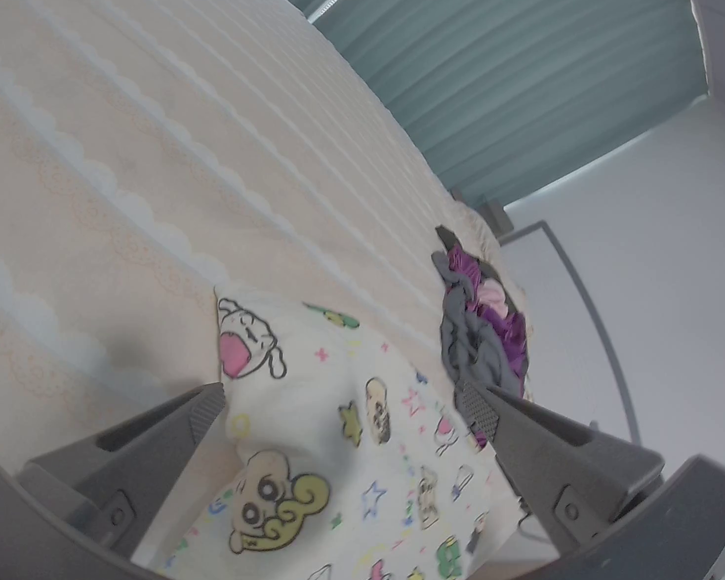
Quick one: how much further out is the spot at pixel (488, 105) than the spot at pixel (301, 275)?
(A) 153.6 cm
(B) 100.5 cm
(B) 100.5 cm
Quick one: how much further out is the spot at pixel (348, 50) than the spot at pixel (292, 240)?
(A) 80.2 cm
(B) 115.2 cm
(A) 80.2 cm
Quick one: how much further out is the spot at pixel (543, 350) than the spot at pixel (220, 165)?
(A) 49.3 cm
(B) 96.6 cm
(B) 96.6 cm
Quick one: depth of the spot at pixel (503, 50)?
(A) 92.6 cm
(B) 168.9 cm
(A) 92.6 cm
